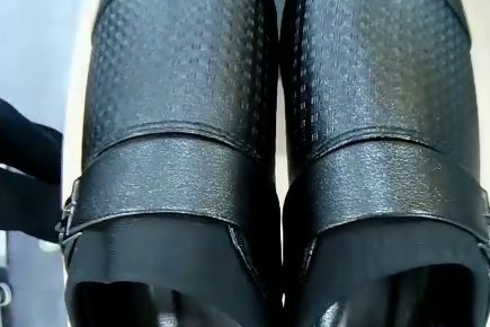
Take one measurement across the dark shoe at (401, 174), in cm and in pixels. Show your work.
True span ~ 6.5 cm
Edge pixels: (290, 176), (477, 173)
Apparent span = sqrt((477 - 290)**2 + (176 - 173)**2) = 187 px
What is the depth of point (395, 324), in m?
0.14
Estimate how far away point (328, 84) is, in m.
0.13
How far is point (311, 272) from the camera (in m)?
0.12
